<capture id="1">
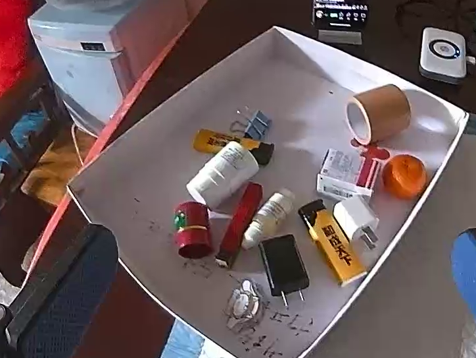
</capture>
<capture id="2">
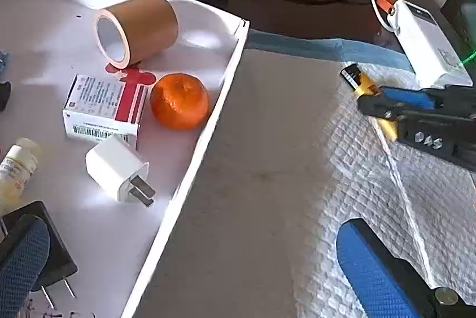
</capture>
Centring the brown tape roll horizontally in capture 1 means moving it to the left.
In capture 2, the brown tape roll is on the left.
